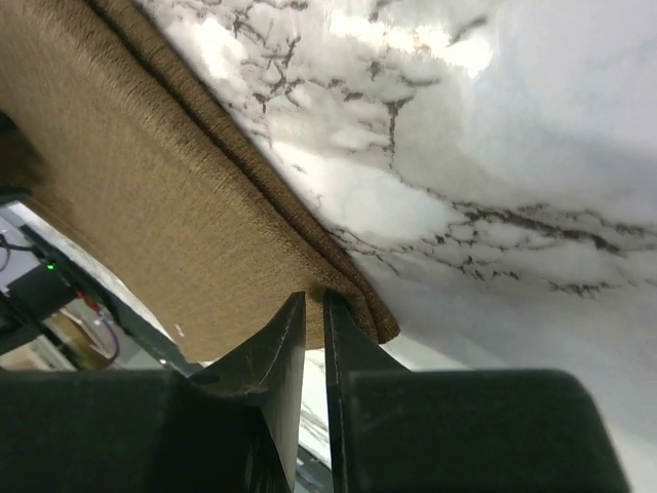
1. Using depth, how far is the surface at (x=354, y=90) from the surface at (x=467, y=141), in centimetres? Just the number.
3
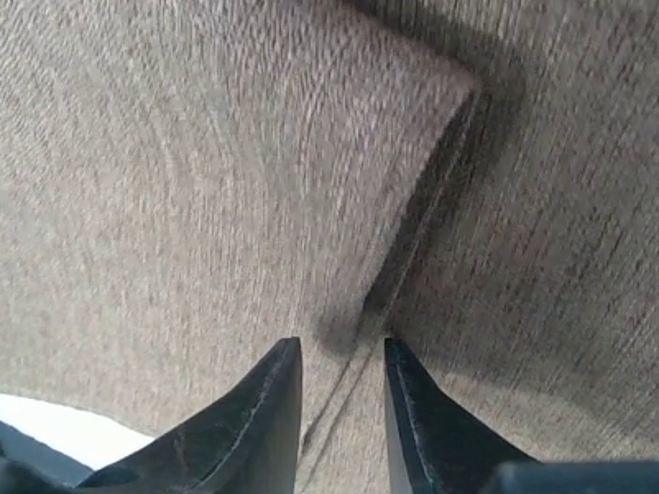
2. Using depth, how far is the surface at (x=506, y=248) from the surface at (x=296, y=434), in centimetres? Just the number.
6
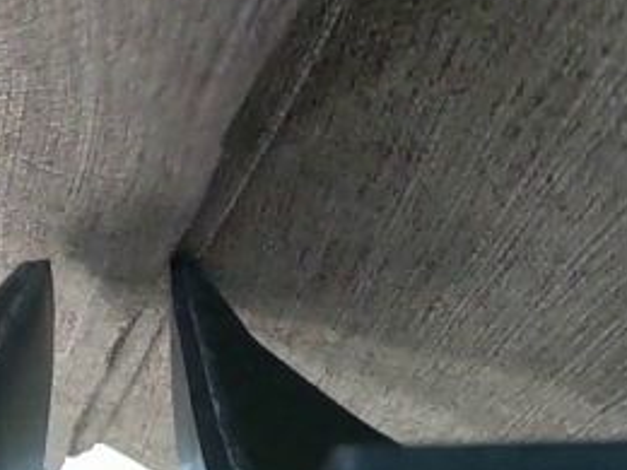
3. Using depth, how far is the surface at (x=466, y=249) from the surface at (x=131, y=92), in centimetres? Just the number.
4
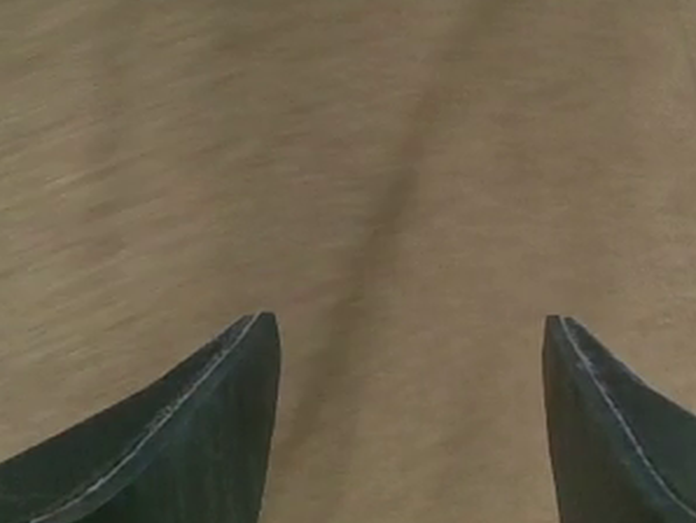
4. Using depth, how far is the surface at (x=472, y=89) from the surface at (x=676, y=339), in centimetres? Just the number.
8
